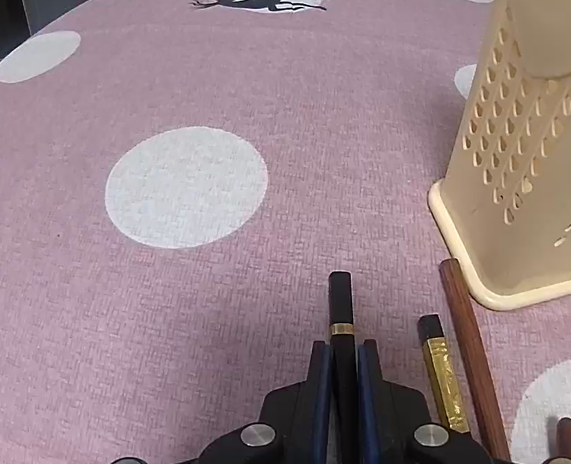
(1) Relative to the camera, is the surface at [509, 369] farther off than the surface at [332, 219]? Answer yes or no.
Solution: no
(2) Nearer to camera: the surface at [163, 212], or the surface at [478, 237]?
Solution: That's the surface at [478, 237].
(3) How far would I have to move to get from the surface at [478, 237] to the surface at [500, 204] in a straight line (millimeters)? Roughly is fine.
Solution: Somewhere around 20 millimeters.
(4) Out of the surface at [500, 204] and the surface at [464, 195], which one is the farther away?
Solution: It's the surface at [464, 195].
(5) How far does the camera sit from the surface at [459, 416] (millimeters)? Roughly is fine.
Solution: Around 112 millimeters.
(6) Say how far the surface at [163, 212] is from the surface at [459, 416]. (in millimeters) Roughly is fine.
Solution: Best guess: 130 millimeters.
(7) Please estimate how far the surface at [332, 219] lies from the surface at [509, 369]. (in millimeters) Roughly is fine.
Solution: Roughly 86 millimeters in a straight line.
